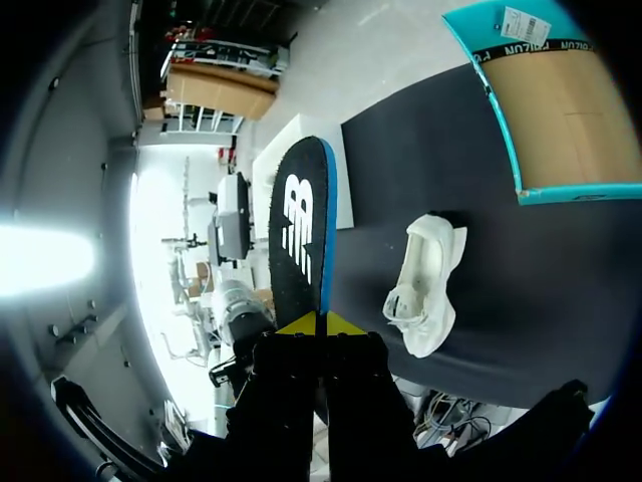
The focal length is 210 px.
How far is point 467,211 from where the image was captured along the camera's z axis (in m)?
0.315

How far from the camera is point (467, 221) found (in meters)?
0.317

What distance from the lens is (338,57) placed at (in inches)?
61.84

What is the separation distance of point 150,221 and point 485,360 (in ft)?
16.899

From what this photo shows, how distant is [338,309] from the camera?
2.080 ft

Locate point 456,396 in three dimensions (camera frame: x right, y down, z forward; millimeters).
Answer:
(306, 363, 305)

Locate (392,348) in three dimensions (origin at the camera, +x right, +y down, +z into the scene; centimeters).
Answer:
(17.8, 28.5, 46.5)

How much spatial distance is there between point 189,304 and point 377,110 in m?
1.556

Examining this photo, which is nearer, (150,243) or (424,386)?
(424,386)

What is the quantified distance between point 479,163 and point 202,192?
4.939m

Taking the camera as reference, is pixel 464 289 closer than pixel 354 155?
Yes

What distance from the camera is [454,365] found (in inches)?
12.78

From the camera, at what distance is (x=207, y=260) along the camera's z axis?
3904mm

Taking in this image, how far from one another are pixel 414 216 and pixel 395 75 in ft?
4.556

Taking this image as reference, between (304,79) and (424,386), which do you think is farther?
(304,79)

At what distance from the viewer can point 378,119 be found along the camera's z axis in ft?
1.487

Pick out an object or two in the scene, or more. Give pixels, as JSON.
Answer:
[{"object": "insole", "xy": [302, 231]}]

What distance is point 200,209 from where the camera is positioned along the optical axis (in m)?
3.621
